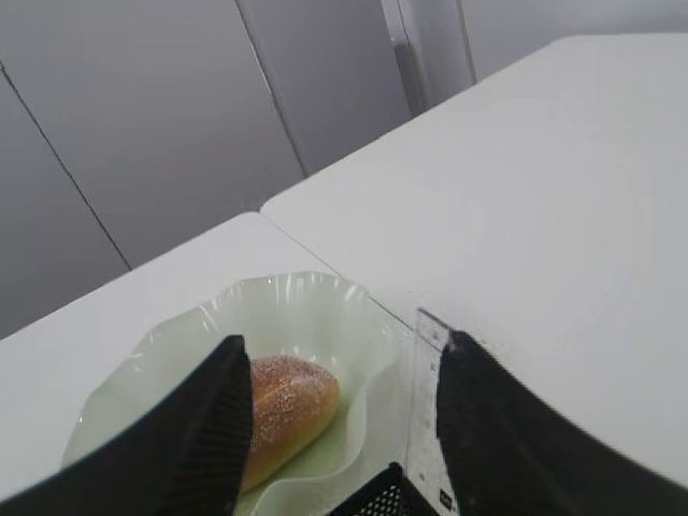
The estimated depth of the spot at (225, 158) from the camera is 110.1 cm.
The picture puts the spot at (288, 471) at a depth of 33.3 cm.
The spot at (534, 234) is at a depth of 46.3 cm.
Along the camera's viewing axis, the spot at (578, 316) is 36.9 cm out.
The range from the camera to the spot at (339, 56) is 114.5 cm.
From where the picture was taken, the spot at (338, 151) is about 122.1 cm away.
